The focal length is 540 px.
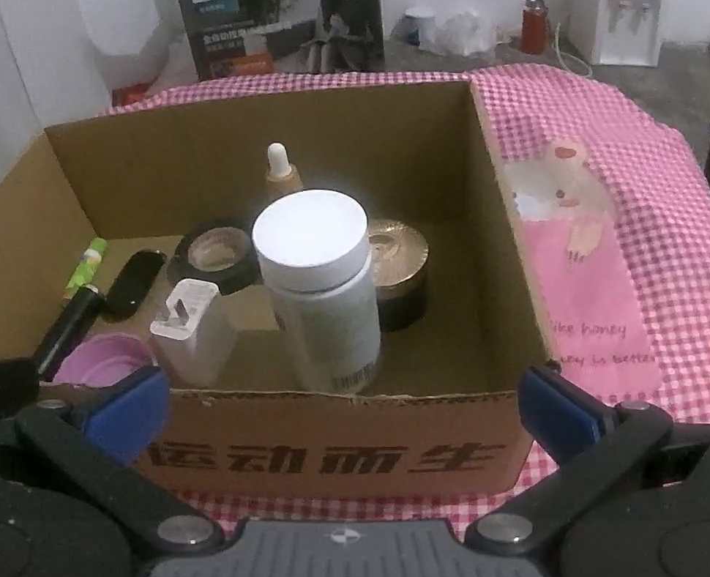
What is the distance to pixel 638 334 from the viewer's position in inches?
12.36

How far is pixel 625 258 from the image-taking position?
35.9 centimetres

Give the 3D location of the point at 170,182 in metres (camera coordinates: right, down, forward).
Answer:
(-0.136, -0.076, 0.384)

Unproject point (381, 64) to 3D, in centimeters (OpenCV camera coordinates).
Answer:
(6.3, -50.9, 118.7)

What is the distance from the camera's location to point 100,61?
131.0 centimetres

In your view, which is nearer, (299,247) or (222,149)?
(299,247)

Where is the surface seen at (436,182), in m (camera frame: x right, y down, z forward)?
(0.057, -0.073, 0.375)

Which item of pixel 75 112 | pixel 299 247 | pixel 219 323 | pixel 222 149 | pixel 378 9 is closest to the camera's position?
pixel 299 247

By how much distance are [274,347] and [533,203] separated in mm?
225

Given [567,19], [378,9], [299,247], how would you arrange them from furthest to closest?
[567,19], [378,9], [299,247]

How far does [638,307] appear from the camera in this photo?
0.328 meters

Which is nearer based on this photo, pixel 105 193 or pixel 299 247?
pixel 299 247

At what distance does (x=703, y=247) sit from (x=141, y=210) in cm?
42.8

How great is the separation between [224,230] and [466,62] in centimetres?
141.5

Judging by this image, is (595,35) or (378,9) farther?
(595,35)

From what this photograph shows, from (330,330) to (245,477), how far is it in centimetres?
8.2

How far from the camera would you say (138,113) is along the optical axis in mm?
345

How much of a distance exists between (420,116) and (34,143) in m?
0.274

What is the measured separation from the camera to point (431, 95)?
32.9 cm

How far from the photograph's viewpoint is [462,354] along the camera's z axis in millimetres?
321

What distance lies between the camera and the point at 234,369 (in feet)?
1.076

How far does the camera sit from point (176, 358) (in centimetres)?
30.3

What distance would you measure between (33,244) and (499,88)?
43.9 cm
